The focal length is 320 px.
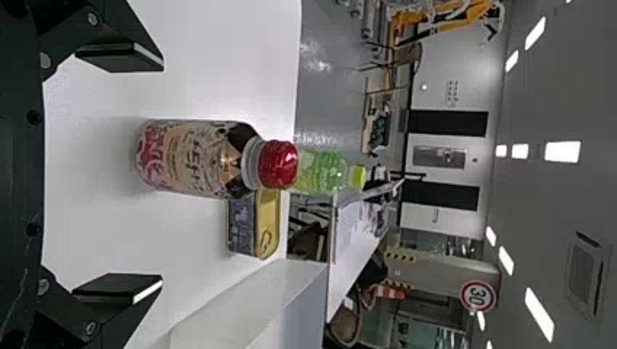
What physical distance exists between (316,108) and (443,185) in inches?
202.66

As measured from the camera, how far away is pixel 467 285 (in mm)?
4378

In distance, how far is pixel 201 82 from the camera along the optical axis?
12.98 inches

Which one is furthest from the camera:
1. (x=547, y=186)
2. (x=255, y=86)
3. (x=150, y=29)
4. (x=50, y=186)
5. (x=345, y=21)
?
(x=547, y=186)

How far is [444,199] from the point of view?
7.25 meters

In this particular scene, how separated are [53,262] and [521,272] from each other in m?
6.28

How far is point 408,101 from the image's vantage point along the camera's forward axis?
731.9cm

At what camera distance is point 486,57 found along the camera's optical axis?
663.8 centimetres

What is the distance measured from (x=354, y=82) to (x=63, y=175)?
13.699 feet

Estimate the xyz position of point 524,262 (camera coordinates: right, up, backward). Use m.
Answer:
(3.452, -1.431, -4.993)

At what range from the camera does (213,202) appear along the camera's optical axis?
0.36 metres

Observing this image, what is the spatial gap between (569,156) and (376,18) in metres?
3.12

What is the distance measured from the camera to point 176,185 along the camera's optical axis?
0.815 feet

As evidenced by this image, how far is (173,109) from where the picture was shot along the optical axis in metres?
0.30

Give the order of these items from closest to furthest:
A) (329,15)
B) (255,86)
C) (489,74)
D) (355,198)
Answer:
(255,86) → (355,198) → (329,15) → (489,74)

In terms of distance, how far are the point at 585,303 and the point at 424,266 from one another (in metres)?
3.92

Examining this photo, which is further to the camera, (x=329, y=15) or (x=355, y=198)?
(x=329, y=15)

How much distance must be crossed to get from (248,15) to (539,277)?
5531mm

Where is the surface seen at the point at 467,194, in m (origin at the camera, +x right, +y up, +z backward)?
(3.576, -0.470, -7.058)

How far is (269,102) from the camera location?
18.54 inches

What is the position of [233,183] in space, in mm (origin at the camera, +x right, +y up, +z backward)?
(-56, -8, -233)

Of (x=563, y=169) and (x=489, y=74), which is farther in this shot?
(x=489, y=74)

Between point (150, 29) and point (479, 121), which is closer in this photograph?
point (150, 29)
